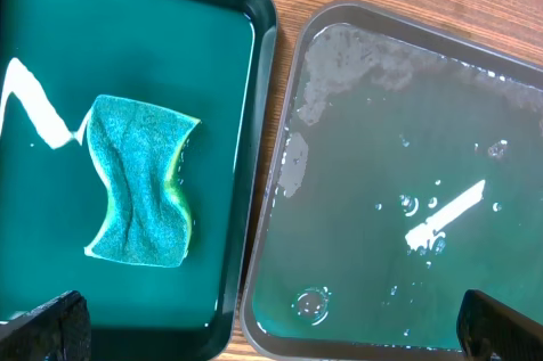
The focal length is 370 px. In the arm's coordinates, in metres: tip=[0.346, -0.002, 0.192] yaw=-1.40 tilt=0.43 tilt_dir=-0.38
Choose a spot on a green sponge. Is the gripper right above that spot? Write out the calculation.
Green sponge: at (138, 132)
Spot straight below the gripper: (212, 198)
Gap right in the picture ~ -0.050 m
Gap up in the picture ~ 0.049 m
Picture right, in the arm's axes = (cos(yaw), sin(yaw)) = (cos(-1.40), sin(-1.40)) = (0.170, -0.985)
Picture up, in the arm's axes = (-sin(yaw), cos(yaw)) = (0.985, 0.170)
Move = gap right * picture right + gap up * picture up = -0.050 * (0.170, -0.985) + 0.049 * (0.985, 0.170) = (0.040, 0.058) m
Target = tip + move = (0.346, -0.002) + (0.040, 0.058) = (0.386, 0.056) m
Length of the move = sqrt(0.040**2 + 0.058**2) = 0.070 m
Lined up (within 0.02 m)? 0.070 >= 0.02, so no
